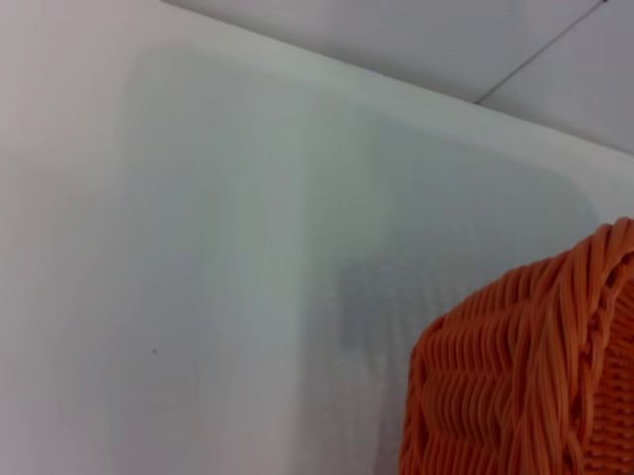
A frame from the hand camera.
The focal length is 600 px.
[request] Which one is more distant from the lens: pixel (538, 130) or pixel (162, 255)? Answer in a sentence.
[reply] The more distant is pixel (538, 130).
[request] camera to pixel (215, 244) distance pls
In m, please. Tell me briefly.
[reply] Approximately 0.292 m.
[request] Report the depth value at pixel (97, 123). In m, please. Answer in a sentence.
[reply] It's roughly 0.286 m from the lens.
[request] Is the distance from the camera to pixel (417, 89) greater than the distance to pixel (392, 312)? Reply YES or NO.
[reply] YES
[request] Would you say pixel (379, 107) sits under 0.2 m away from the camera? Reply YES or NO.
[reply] NO
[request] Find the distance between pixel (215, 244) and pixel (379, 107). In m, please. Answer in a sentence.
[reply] I get 0.151 m.
